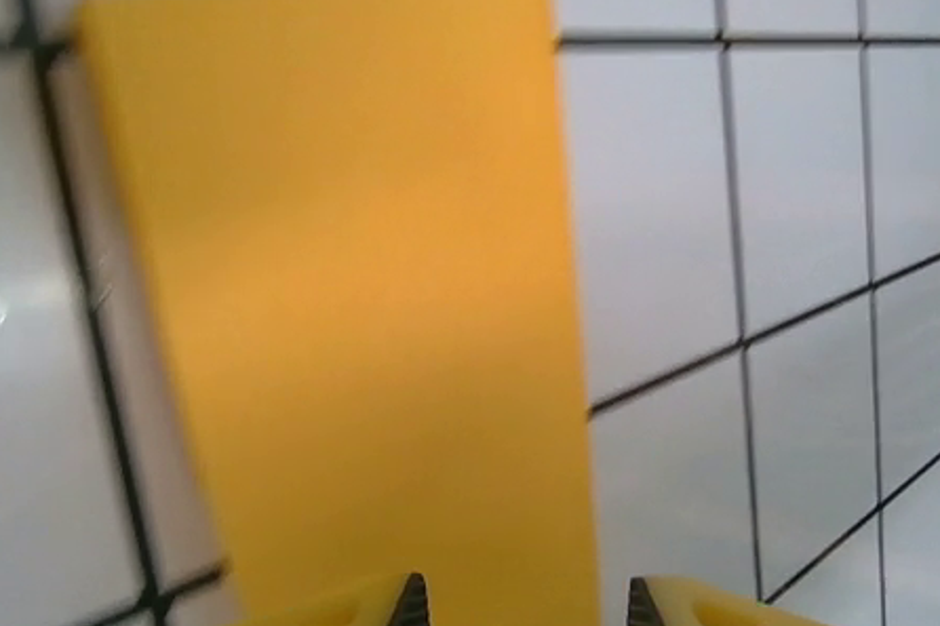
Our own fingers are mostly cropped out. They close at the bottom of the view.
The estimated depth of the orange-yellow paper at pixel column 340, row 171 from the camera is 16.3 centimeters.
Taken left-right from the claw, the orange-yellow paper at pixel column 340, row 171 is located 3.6 centimeters to the left.
